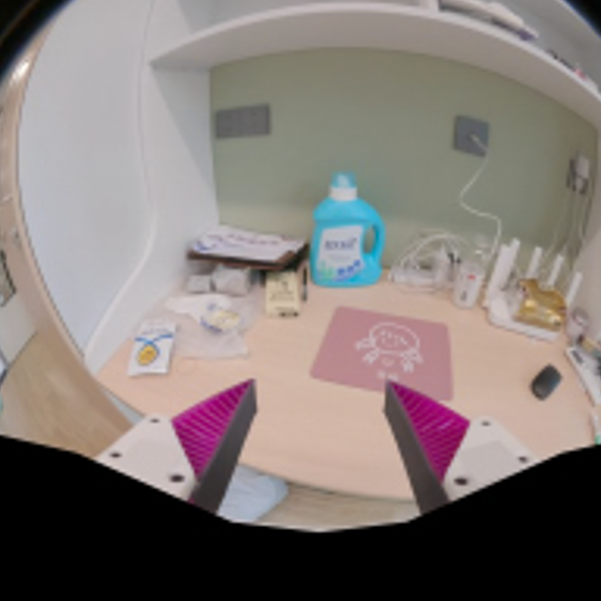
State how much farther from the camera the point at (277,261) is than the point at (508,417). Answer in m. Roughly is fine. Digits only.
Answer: 0.28
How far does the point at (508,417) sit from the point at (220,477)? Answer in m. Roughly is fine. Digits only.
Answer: 0.50
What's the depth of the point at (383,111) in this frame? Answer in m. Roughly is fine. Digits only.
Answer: 0.51
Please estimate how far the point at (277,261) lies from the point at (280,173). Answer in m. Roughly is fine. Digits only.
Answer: 0.26
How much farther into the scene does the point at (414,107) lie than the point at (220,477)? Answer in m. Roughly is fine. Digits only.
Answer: 0.39
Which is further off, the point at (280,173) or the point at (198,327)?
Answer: point at (280,173)
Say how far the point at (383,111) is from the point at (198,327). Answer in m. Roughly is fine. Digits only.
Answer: 0.65
